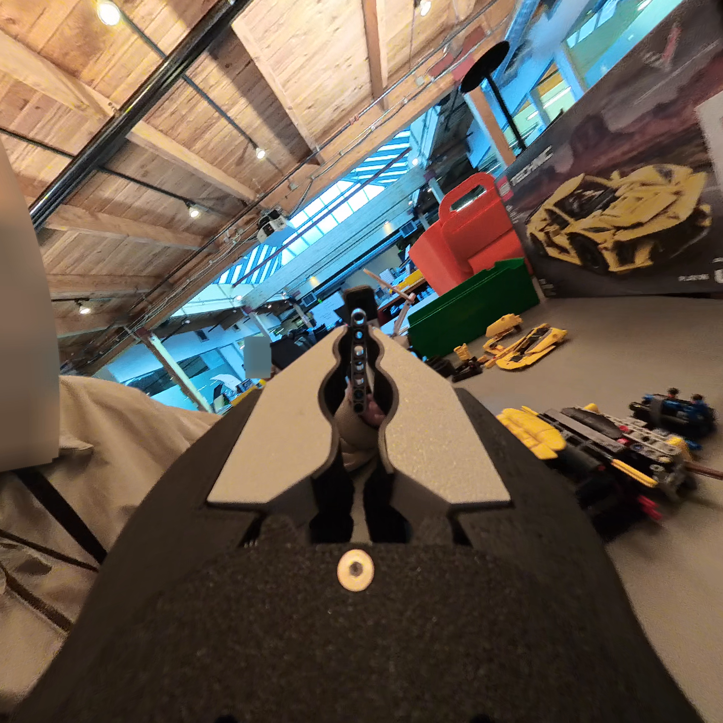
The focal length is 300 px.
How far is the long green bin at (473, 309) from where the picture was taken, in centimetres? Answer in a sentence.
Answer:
The camera is separated from the long green bin at (473, 309) by 65.4 cm.
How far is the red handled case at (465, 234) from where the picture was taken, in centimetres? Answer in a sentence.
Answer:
The camera is separated from the red handled case at (465, 234) by 81.4 cm.
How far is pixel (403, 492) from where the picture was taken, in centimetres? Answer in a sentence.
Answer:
The camera is separated from pixel (403, 492) by 6.9 cm.
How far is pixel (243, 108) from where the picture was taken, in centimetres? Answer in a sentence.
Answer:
The camera is separated from pixel (243, 108) by 342.0 cm.
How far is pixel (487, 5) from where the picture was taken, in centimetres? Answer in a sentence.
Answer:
The camera is separated from pixel (487, 5) by 384.4 cm.
